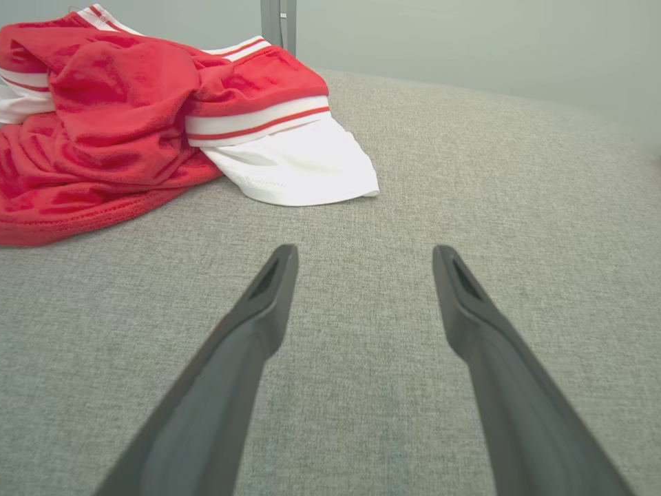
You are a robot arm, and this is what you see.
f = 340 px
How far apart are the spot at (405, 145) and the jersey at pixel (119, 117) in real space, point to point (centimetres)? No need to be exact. Around 18 centimetres.
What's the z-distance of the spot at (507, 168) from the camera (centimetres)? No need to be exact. Around 24 centimetres.
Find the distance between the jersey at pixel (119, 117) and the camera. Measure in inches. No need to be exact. Around 7 inches.
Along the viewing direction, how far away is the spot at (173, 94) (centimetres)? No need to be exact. Around 17 centimetres.
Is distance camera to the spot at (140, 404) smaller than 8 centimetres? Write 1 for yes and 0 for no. 0
